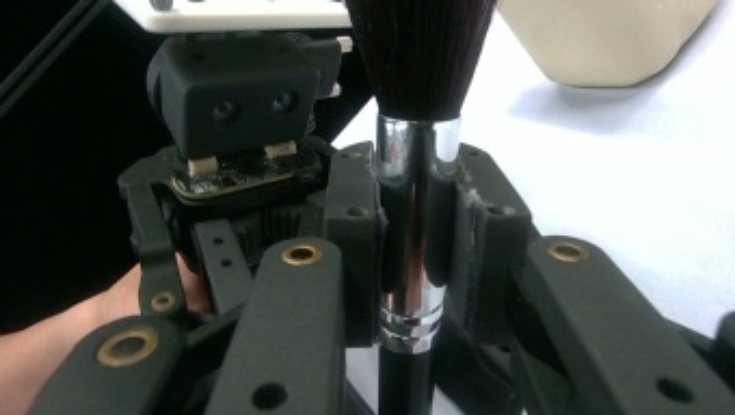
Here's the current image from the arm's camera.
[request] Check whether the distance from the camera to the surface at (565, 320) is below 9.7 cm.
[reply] Yes
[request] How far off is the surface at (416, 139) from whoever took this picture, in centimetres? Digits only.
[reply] 9.0
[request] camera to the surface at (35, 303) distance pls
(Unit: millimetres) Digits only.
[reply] 1180
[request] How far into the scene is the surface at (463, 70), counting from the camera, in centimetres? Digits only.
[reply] 8.5
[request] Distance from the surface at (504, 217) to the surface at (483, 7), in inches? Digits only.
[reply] 1.4
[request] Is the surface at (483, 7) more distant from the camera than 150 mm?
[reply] No
